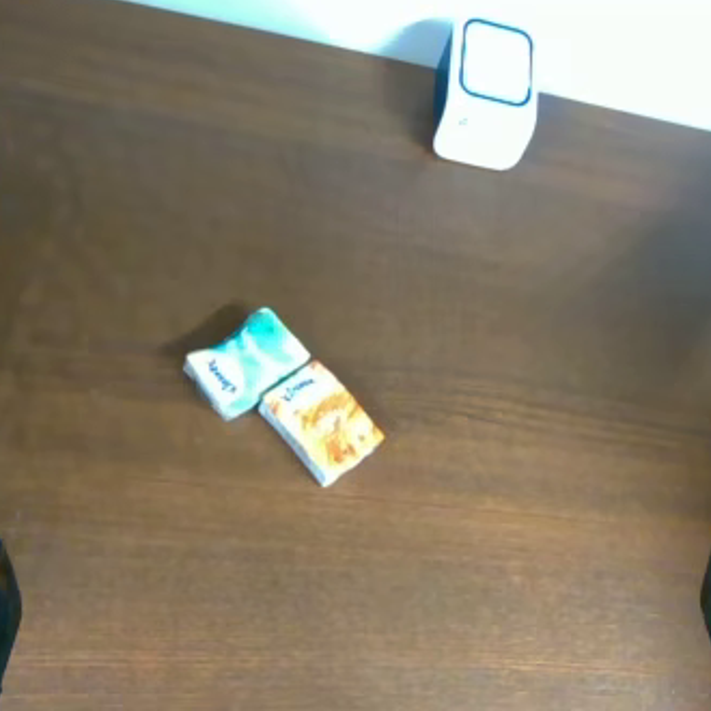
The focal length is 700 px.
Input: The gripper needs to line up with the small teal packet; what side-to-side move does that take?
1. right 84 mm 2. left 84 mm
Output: 2.
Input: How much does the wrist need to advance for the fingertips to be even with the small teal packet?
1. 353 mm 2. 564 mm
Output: 1.
